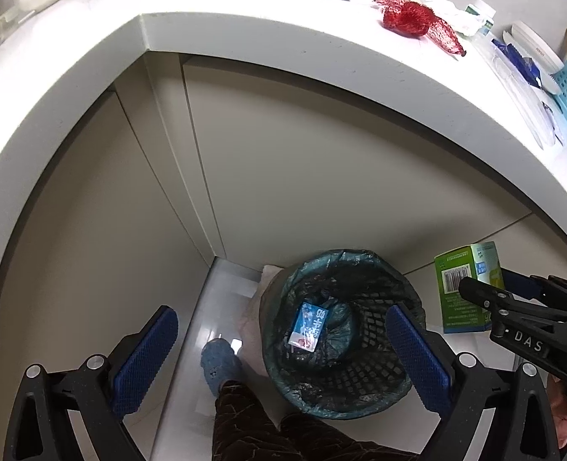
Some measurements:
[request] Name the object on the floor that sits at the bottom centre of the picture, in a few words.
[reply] A bin with a dark liner
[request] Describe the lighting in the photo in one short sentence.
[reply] The scene is brightly and evenly lit, with the countertop nearly washed out.
[request] The white L-shaped countertop at [282, 41] is how far from the camera? Reply in plain English.
[reply] I'd estimate 128 millimetres.
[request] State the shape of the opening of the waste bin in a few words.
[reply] Roughly round
[request] distance from camera to the box at [457, 310]? Reply in plain English.
[reply] The box at [457, 310] sits about 179 millimetres away.
